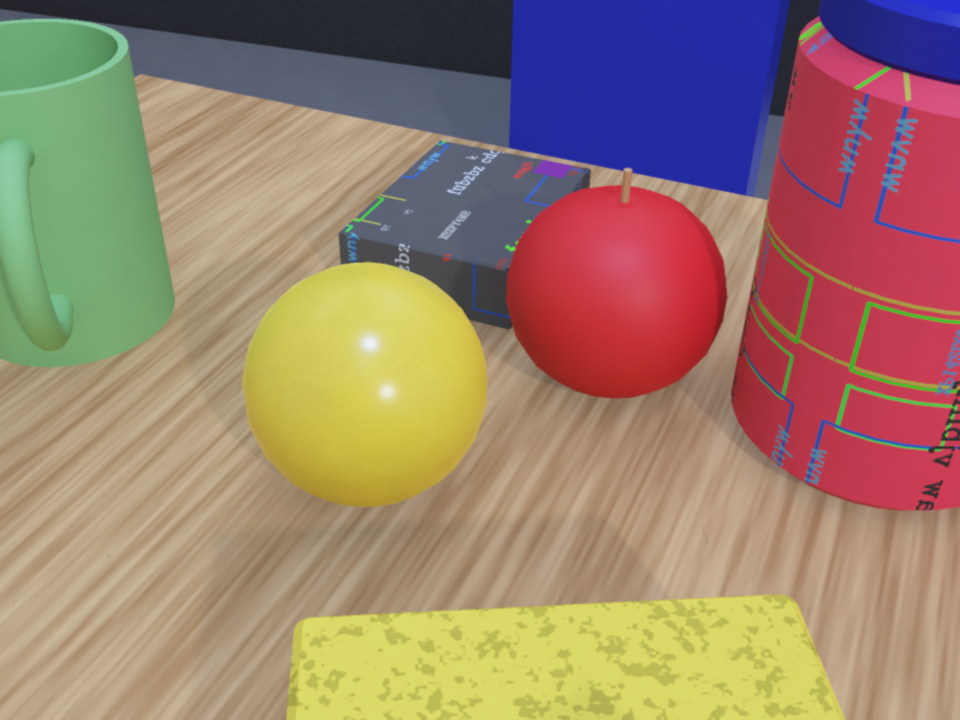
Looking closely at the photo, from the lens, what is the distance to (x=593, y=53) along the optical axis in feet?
6.166

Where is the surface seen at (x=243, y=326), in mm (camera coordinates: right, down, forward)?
(-84, -12, 371)

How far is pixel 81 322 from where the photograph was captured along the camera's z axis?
13.50 inches

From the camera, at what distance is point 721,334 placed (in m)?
0.371

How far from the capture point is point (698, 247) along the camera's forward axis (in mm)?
309

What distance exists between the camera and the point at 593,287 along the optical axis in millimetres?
301

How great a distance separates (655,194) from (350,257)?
0.118 metres

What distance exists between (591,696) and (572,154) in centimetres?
186.9

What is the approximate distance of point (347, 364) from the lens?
0.841 feet

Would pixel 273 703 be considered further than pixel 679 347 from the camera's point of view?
No

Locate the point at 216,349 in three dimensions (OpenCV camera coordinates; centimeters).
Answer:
(-9.0, -0.4, 36.0)

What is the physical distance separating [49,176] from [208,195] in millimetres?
140

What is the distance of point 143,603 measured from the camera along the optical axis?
268mm

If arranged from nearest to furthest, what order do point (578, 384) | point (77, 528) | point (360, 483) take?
point (360, 483)
point (77, 528)
point (578, 384)

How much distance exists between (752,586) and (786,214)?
98mm

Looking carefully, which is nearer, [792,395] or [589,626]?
[589,626]

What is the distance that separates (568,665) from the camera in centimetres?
20.5
